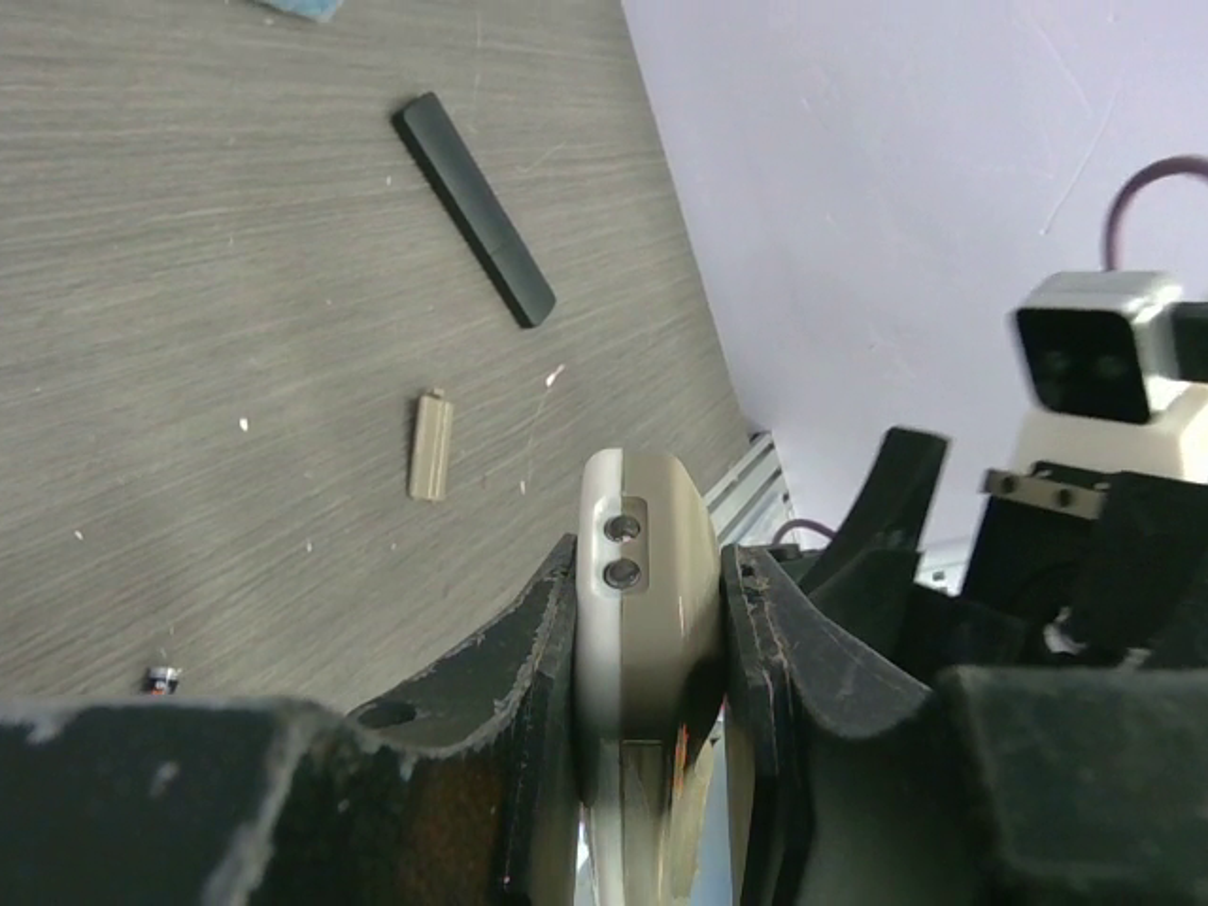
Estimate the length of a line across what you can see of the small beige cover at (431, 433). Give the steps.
Physical size ≈ 6.1 cm
Opposite edges: (425, 501), (436, 391)
Size in the image = √((436 − 425)² + (501 − 391)²) = 111 px
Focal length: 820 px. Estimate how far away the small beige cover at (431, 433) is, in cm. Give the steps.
Depth = focal length × physical size / size in the image = 820 × 6.1 / 111 = 45.1 cm
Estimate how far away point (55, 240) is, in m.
0.301
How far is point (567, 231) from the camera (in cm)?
60.3
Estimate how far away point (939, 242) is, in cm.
74.0
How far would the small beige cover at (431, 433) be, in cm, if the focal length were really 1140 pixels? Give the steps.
Depth = focal length × physical size / size in the image = 1140 × 6.1 / 111 = 62.6 cm
